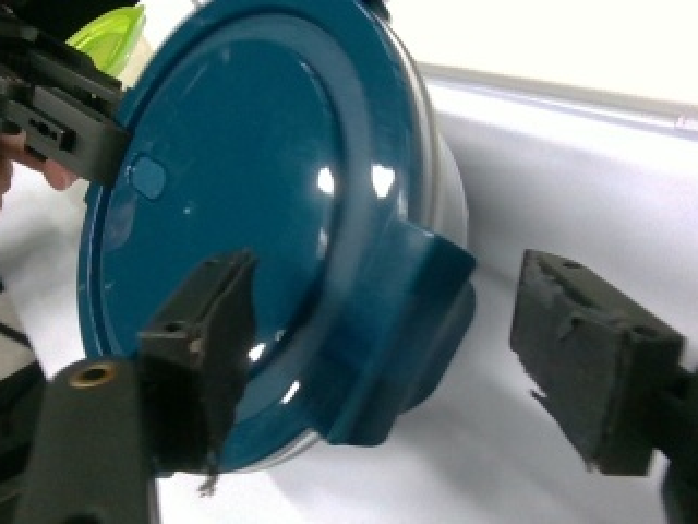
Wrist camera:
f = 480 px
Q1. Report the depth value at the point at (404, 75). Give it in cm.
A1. around 11.1 centimetres

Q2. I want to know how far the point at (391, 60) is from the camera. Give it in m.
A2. around 0.112 metres

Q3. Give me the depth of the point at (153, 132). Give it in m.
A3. around 0.166 metres

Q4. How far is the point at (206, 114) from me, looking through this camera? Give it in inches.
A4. around 5.9 inches

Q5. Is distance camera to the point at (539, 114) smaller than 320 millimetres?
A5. yes

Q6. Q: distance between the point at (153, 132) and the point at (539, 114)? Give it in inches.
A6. around 6.2 inches

